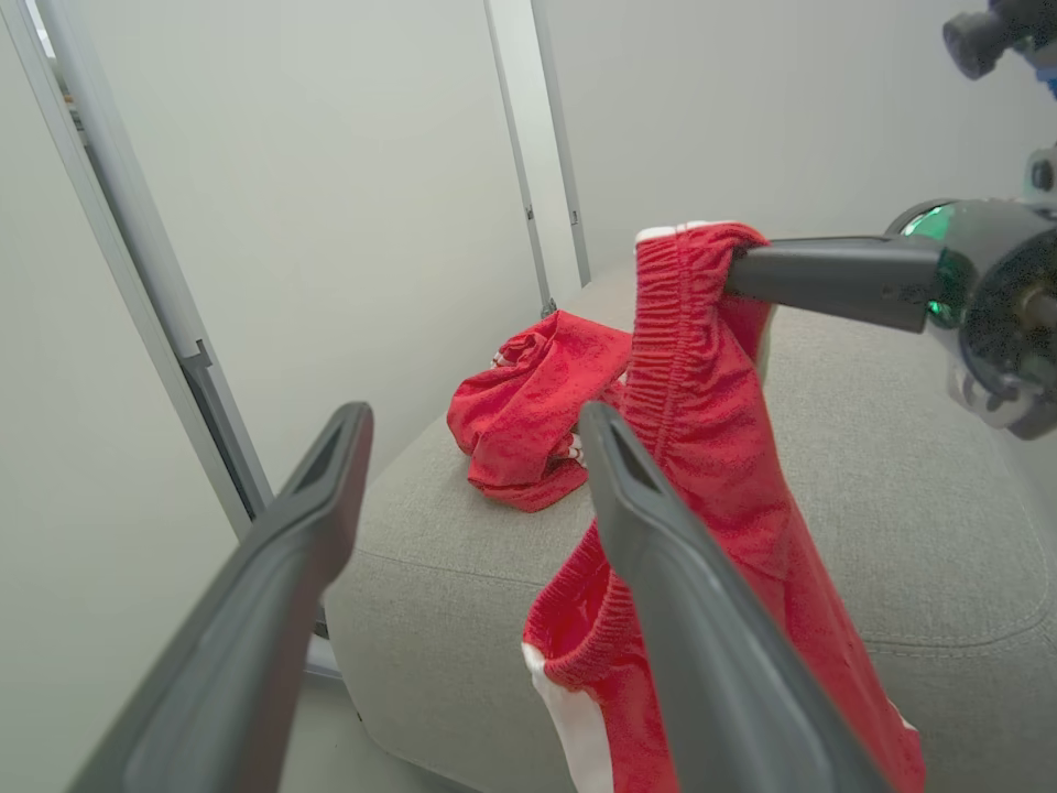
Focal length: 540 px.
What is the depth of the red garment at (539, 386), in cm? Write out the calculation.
Physical size ≈ 16.2 cm
Opposite edges: (495, 498), (569, 314)
Size in the image = √((569 − 495)² + (498 − 314)²) = 198 px
Distance from the camera = focal length × physical size / size in the image = 540 × 16.2 / 198 = 44.2 cm
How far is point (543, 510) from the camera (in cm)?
42.3
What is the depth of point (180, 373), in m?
0.631
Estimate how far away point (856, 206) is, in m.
0.988
